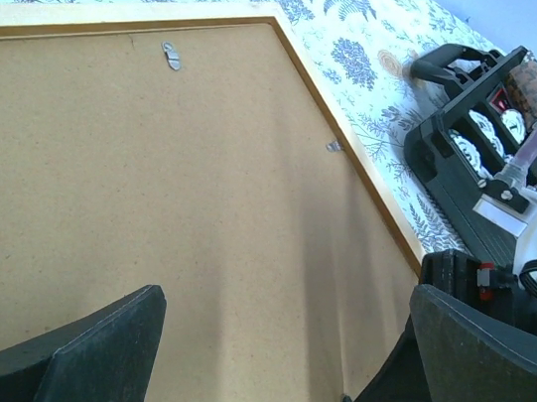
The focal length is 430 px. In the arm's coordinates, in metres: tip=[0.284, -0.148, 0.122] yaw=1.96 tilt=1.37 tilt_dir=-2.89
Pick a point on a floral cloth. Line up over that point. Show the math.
Floral cloth: at (365, 32)
Spot straight below the gripper: (179, 344)
Error right in the image ≈ 0.162 m
Error up in the image ≈ 0.353 m
Image right, in the arm's axes = (cos(yaw), sin(yaw)) = (cos(1.96), sin(1.96)) = (-0.379, 0.925)
Image up, in the arm's axes = (-sin(yaw), cos(yaw)) = (-0.925, -0.379)
Move = error right × image right + error up × image up = 0.162 × (-0.379, 0.925) + 0.353 × (-0.925, -0.379) = (-0.388, 0.016) m
Target = tip + move = (0.284, -0.148) + (-0.388, 0.016) = (-0.104, -0.132) m
Length of the move = √((-0.388)² + 0.016²) = 0.388 m
Lined up before the move (within 0.02 m)? 0.388 ≥ 0.02, so no
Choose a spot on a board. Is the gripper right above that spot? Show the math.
Board: at (90, 174)
Spot straight below the gripper: (179, 344)
Error right in the image ≈ -0.063 m
Error up in the image ≈ 0.086 m
Image right, in the arm's axes = (cos(yaw), sin(yaw)) = (cos(1.96), sin(1.96)) = (-0.379, 0.925)
Image up, in the arm's axes = (-sin(yaw), cos(yaw)) = (-0.925, -0.379)
Move = error right × image right + error up × image up = -0.063 × (-0.379, 0.925) + 0.086 × (-0.925, -0.379) = (-0.056, -0.091) m
Target = tip + move = (0.284, -0.148) + (-0.056, -0.091) = (0.228, -0.239) m
Length of the move = √((-0.056)² + (-0.091)²) = 0.107 m
Lined up (within 0.02 m)? 0.107 ≥ 0.02, so no
